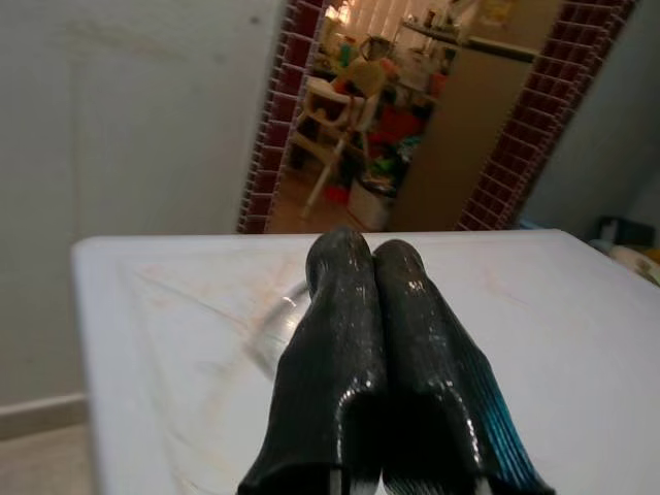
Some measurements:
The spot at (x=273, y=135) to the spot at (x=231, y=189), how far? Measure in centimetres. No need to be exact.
Looks like 14 cm.
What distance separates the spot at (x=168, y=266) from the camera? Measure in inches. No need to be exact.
Around 13 in.
